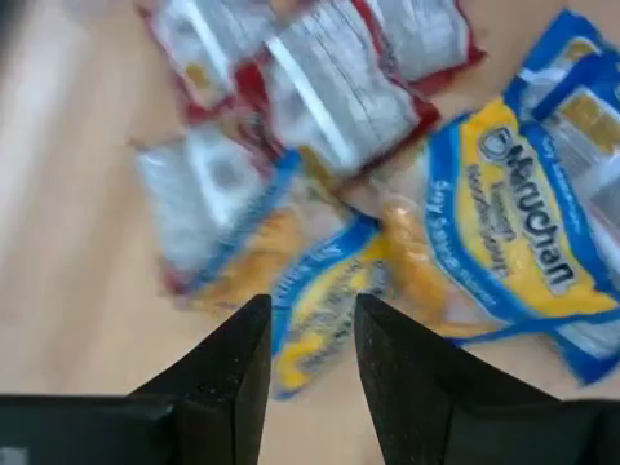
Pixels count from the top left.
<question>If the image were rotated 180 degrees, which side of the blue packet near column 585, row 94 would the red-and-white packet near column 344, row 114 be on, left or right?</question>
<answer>Right</answer>
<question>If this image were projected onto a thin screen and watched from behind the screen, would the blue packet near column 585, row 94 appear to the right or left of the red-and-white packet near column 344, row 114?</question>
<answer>Left</answer>
